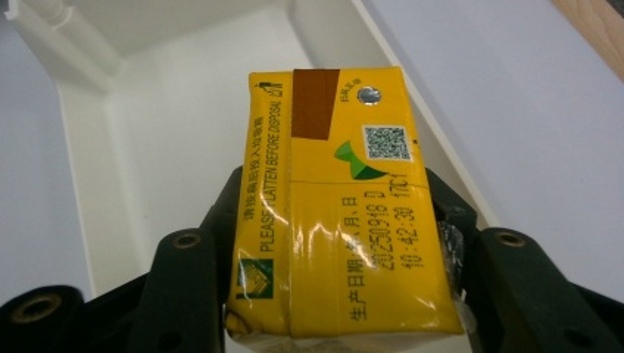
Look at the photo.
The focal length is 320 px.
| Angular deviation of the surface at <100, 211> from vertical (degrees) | 28 deg |
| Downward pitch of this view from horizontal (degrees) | 70 deg |
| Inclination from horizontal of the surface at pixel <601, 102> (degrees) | 0 deg |
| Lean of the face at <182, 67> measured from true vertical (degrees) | 88 deg |
